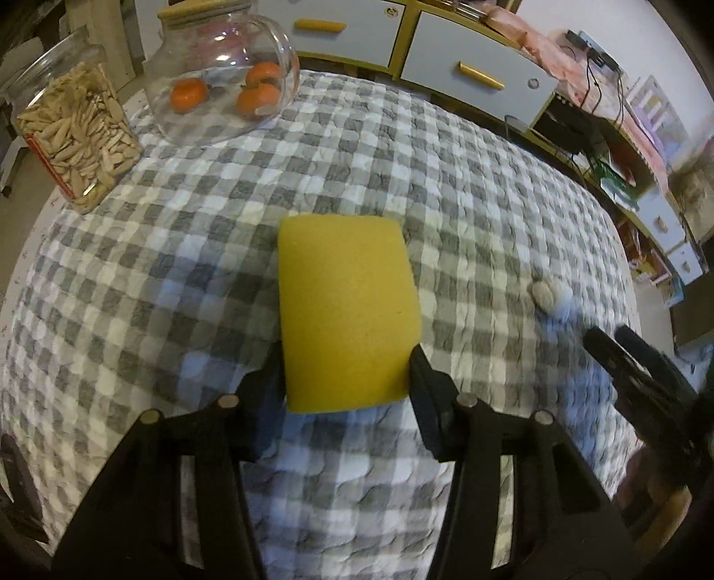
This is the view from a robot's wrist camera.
[request] Please check if the yellow sponge at [350, 321]'s width goes beyond 30 mm. Format: JSON
[reply] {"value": true}
[request] Camera distance of the cloth at [150, 299] in mm? No need to be exact. Format: JSON
[reply] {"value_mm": 134}
[request] Can you tell how far the jar at [249, 53] is from the camera in mm? No need to be exact. Format: JSON
[reply] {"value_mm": 140}
